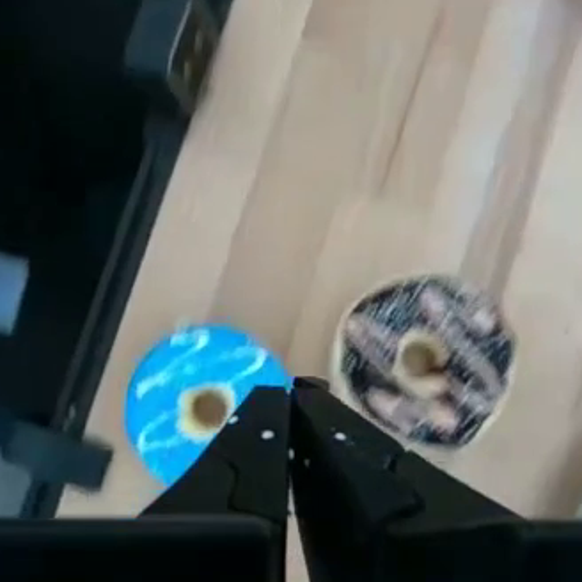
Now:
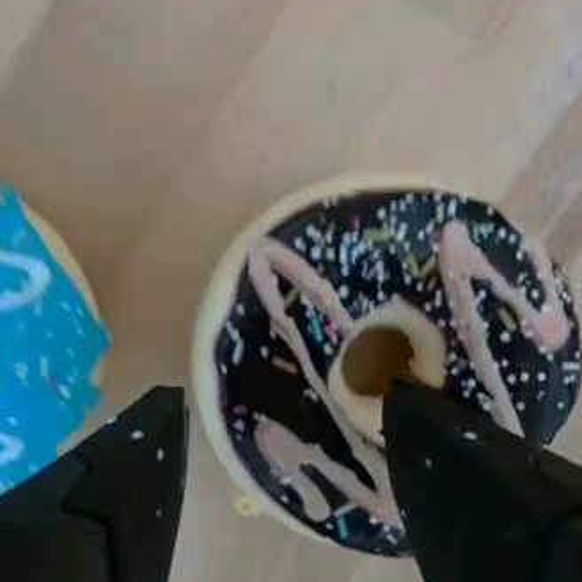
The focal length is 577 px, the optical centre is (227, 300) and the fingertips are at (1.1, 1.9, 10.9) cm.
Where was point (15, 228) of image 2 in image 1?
[246, 339]
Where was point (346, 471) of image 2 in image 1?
[416, 407]
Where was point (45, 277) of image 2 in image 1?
[263, 356]
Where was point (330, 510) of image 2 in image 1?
[414, 427]
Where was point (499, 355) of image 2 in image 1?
[467, 338]
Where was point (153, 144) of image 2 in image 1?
[290, 290]
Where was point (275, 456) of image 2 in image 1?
[382, 406]
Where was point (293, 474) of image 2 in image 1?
[392, 411]
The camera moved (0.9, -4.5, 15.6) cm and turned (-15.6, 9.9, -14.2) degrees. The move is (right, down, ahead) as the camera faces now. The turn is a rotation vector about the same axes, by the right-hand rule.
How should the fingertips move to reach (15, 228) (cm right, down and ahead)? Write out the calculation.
In image 1: (246, 339)
Lens distortion: small
Without the rotation = (246, 339) rotated by (15.6, -9.9, 14.2) degrees = (155, 172)
Parallax in x = 155 - 15 = 140 px
Pixels from centre = 155 - 227 = -72 px
Depth = (focal length * move right - pixels from centre * move ahead) / parallax = (577 * 0.9 - (-72) * 15.6) / 140 = (519.3 - (-1123.2)) / 140 = 1642.5 / 140 = 11.7 cm
Right of the camera = (x - centre x) * depth / focal length = (15 - 227) * 11.7 / 577 = -4.3 cm
Down from the camera = (y - centre y) * depth / focal length = (228 - 300) * 11.7 / 577 = -1.5 cm
Offset = (right, down, depth) - fingertips = (-4.3, -1.5, 11.7) - (1.1, 1.9, 10.9) = (-5.4, -3.4, 0.8) cm
Between the fingers? no
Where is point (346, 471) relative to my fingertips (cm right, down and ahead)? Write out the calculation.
In image 1: (416, 407)
Lens distortion: small
Without the rotation = (416, 407) rotated by (15.6, -9.9, 14.2) degrees = (297, 277)
Parallax in y = 277 - 471 = -194 px
Pixels from centre = 277 - 300 = -23 px
Depth = (focal length * move down - pixels from centre * move ahead) / parallax = (577 * (-4.5) - (-23) * 15.6) / (-194) = (-2596.5 - (-358.8)) / (-194) = -2237.7 / (-194) = 11.5 cm
Right of the camera = (x - centre x) * depth / focal length = (346 - 227) * 11.5 / 577 = 2.4 cm
Down from the camera = (y - centre y) * depth / focal length = (471 - 300) * 11.5 / 577 = 3.4 cm
Offset = (right, down, depth) - fingertips = (2.4, 3.4, 11.5) - (1.1, 1.9, 10.9) = (1.3, 1.5, 0.6) cm
Between the fingers? maybe
